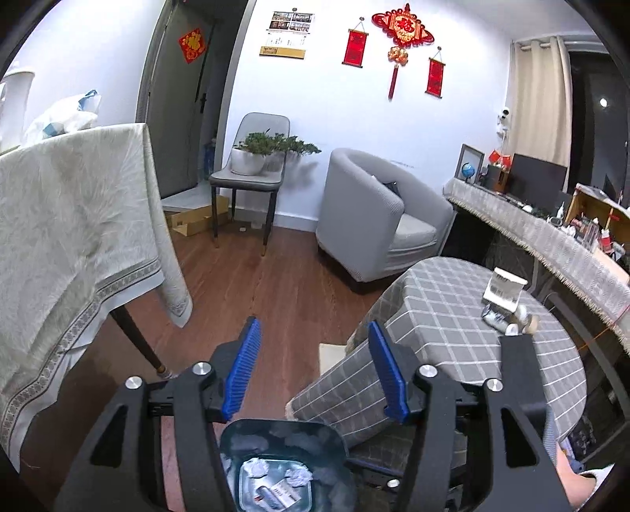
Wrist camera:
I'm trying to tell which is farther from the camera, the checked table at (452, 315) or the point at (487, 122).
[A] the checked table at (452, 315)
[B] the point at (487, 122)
B

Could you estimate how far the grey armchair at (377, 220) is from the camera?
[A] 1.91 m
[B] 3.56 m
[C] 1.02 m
C

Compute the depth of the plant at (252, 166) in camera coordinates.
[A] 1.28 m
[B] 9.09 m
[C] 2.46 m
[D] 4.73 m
A

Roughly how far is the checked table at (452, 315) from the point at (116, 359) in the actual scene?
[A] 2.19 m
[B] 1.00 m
B

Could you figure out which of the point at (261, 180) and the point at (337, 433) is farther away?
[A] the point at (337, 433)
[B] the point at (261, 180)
B

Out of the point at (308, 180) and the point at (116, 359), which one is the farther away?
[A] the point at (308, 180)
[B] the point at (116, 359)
A

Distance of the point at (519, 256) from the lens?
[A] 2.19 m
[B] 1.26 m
B

